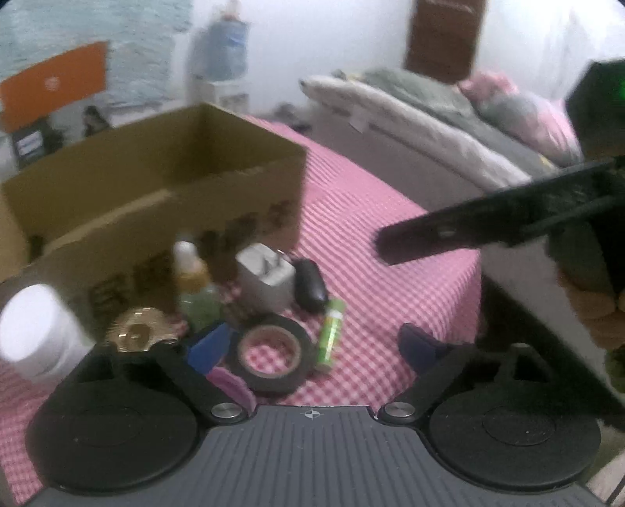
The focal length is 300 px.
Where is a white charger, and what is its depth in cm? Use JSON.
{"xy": [265, 275], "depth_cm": 21.1}
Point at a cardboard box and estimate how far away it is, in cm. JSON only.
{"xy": [107, 204], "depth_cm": 30.4}
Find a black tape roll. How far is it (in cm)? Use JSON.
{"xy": [283, 330], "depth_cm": 21.6}
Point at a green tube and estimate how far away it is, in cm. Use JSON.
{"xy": [331, 331], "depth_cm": 22.0}
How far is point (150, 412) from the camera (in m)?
0.052
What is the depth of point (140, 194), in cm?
33.3
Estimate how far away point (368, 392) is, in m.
0.197
